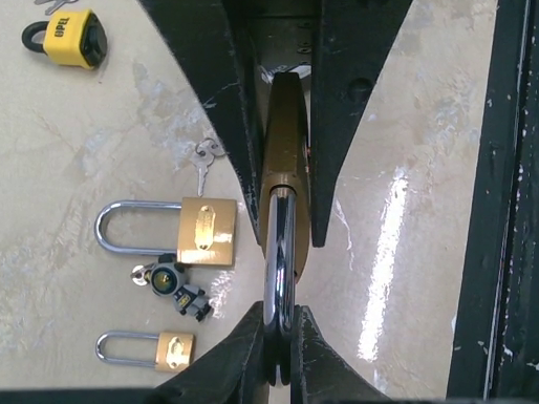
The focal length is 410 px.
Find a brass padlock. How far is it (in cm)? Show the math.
Position in the image: (171, 357)
Opposite edges: (95, 345), (191, 353)
Apparent span = √((191 - 95)² + (353 - 345)²) = 96 px
Actual span ≈ 7.7 cm
Distance from the camera = focal length × actual span / apparent span = 410 × 7.7 / 96 = 32.9 cm
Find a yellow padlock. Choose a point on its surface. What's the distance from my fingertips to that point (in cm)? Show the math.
Where the fingertips would meet: at (282, 315), depth ≈ 14.8 cm
Yellow padlock: at (76, 42), depth ≈ 34.4 cm
Ahead = object depth - fingertip depth = 34.4 - 14.8 = 19.6 cm
Right of the fingertips ≈ -18.8 cm
Down from the fingertips ≈ -19.9 cm
Distance = √(ahead² + right² + down²) = √(19.6² + (-18.8)² + (-19.9)²) = 33.7 cm
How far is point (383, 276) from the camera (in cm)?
35.3
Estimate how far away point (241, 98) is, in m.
0.126
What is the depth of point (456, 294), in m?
0.356
